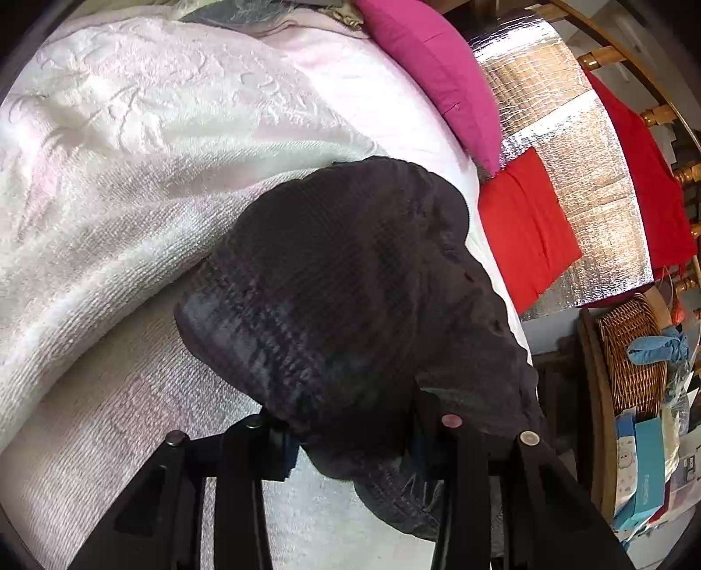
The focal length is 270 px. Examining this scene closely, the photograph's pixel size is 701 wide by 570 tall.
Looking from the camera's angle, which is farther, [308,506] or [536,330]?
[536,330]

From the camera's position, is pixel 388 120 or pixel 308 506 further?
pixel 388 120

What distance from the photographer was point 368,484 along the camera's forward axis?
0.09m

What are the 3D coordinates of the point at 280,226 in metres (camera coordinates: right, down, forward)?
(-0.026, -0.028, 0.097)

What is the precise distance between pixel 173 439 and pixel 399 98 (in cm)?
44.1

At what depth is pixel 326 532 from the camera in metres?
0.11

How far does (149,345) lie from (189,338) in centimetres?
2.4

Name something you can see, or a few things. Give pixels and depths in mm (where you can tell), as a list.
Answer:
- red cushion (525, 228): 587 mm
- silver foil panel (569, 153)
- black textured garment (350, 285): 99 mm
- pink pillow (438, 74)
- wicker basket (634, 384)
- white bedspread (131, 197): 85 mm

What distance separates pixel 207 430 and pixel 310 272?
78 millimetres

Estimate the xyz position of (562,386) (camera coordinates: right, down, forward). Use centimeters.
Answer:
(90.3, 35.9, 83.4)

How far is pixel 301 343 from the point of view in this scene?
3.32 inches

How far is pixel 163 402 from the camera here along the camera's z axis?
0.08 meters

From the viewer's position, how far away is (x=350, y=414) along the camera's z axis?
8.6cm

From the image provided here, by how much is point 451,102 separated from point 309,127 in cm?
26.0

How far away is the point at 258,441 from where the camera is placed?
0.234 feet

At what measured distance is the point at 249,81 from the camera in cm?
17.5

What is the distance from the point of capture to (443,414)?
83 millimetres
